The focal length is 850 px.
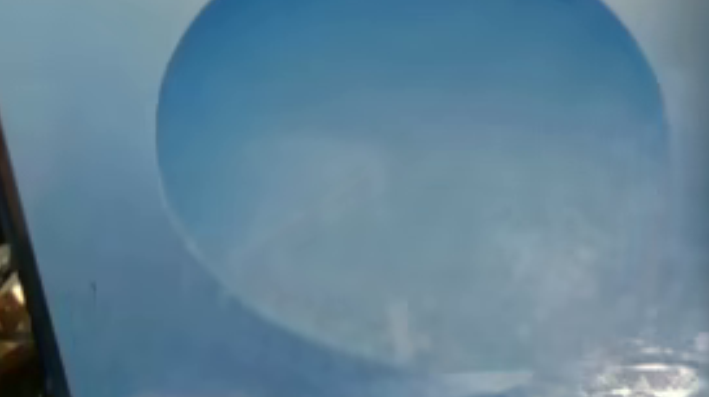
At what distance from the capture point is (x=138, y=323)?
0.084 meters

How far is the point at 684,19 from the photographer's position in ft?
0.208

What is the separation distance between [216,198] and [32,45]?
0.020 metres

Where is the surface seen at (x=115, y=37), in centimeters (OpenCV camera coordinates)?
(-1.9, -1.3, 6.8)

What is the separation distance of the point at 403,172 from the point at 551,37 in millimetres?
17

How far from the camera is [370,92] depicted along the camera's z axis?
6.9cm

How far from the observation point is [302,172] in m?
0.074

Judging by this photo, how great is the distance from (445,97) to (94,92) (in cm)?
2.9

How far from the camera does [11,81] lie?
0.070 meters

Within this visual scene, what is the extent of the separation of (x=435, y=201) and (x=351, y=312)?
1.5 cm

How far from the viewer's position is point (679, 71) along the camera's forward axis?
0.066 metres

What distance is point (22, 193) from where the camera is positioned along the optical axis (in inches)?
3.01

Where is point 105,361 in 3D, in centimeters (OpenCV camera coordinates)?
(-2.4, 1.6, 8.8)

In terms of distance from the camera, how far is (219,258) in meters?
0.079

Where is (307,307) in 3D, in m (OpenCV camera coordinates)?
(-0.004, 0.010, 0.082)

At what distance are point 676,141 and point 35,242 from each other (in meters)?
0.058

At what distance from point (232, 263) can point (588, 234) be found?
0.032 metres

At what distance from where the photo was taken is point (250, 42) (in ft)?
0.221
